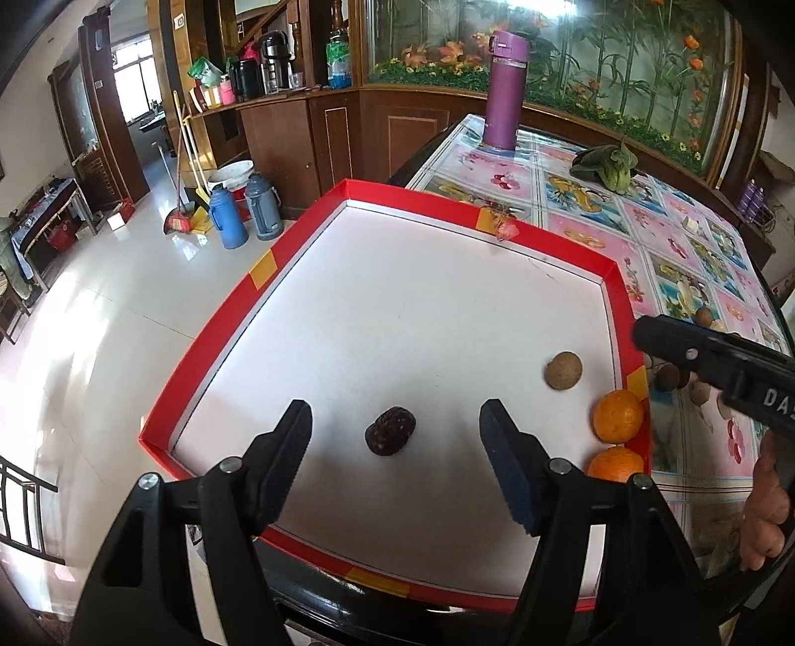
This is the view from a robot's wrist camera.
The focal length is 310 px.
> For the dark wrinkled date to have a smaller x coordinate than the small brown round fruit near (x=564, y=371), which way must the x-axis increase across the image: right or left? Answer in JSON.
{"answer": "right"}
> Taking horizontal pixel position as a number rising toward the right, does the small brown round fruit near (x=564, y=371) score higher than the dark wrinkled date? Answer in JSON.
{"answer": "yes"}
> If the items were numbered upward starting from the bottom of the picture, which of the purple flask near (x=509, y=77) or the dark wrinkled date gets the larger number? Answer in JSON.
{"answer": "the purple flask"}
